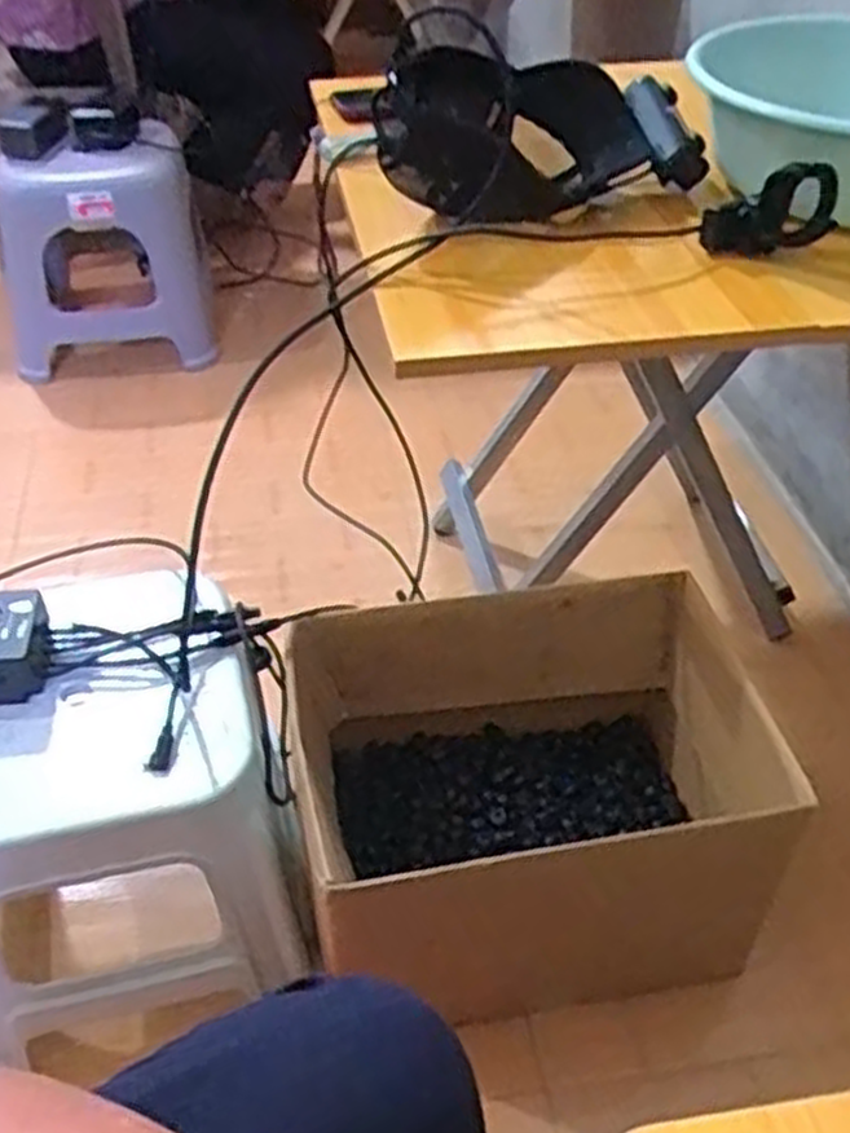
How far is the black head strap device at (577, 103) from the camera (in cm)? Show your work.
Edges: (372, 124), (707, 161)
Actual size ≈ 29.2 cm
Size in pixels = √((707 - 372)² + (161 - 124)²) = 337 px
Focal length ≈ 1040 px
Depth = focal length · actual size / size in pixels = 1040 · 29.2 / 337 = 90.1 cm
